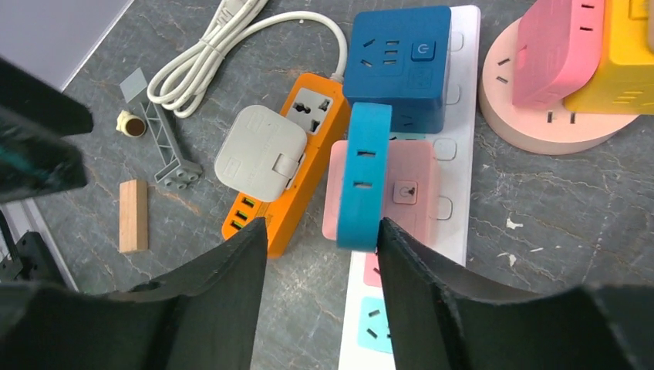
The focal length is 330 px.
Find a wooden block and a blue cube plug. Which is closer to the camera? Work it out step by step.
Wooden block: at (133, 217), depth ~ 34.3 cm
Blue cube plug: at (396, 69), depth ~ 19.5 cm
Comparison: 19.5 < 34.3
Closer to the camera: blue cube plug
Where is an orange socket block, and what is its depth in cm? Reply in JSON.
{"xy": [282, 212], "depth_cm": 26.8}
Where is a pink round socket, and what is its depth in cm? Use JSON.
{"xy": [554, 131], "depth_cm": 21.5}
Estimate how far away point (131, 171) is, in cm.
37.5
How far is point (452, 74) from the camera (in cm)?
24.2
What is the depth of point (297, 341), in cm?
27.7
